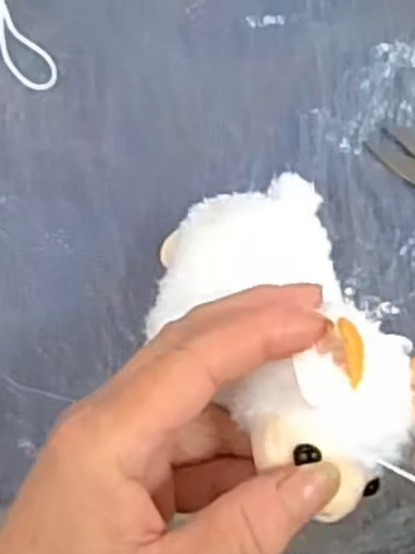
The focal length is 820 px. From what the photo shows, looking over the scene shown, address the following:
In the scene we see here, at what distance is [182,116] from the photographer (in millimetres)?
373

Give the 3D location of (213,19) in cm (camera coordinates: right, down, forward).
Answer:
(0.3, -12.6, 39.3)

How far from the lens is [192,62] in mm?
384

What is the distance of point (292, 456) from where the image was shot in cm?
24.0

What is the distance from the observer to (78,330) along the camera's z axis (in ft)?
1.105

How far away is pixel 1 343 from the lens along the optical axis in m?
0.330

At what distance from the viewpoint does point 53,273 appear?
0.343m

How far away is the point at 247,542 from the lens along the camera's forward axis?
22.6cm

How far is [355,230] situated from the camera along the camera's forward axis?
362 mm

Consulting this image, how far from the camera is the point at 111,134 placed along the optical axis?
36.9 centimetres

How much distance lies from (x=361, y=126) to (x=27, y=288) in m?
0.168

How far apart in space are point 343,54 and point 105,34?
11.4 cm

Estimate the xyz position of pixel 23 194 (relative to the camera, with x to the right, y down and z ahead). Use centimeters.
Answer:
(-8.1, -3.6, 35.5)

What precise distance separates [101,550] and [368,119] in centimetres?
23.8

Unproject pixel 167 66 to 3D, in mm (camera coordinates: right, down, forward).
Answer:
(-19, -101, 384)

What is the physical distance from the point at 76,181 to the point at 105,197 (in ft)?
0.050

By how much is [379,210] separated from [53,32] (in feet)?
0.575
